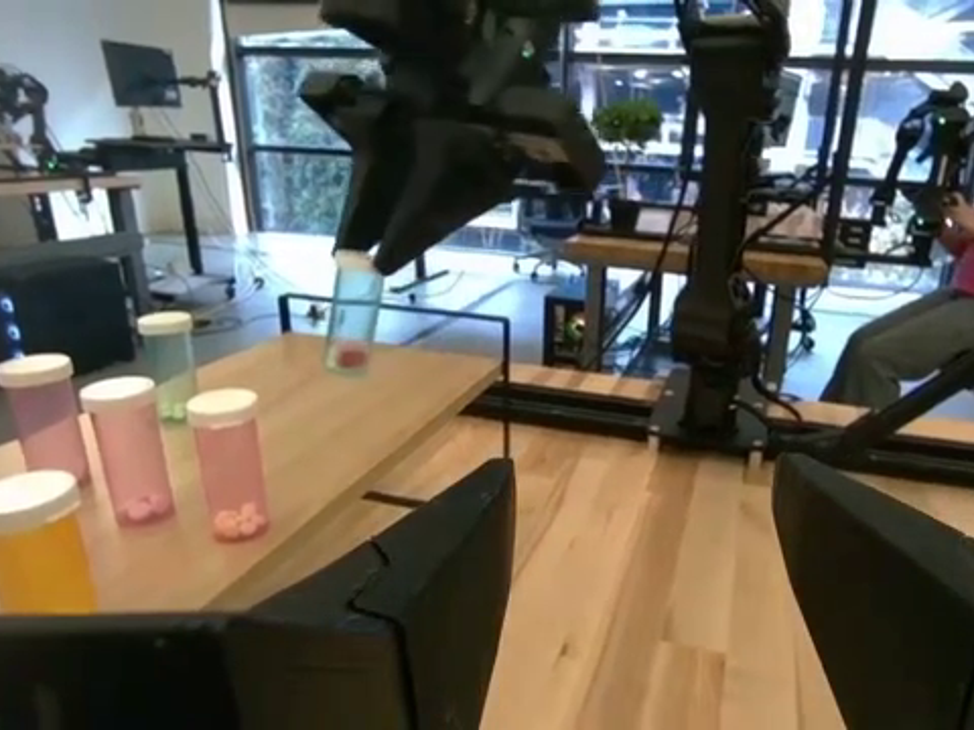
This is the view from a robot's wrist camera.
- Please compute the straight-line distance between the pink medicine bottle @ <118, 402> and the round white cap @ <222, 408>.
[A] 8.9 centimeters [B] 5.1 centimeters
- B
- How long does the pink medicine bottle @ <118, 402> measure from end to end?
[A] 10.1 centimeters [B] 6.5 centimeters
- B
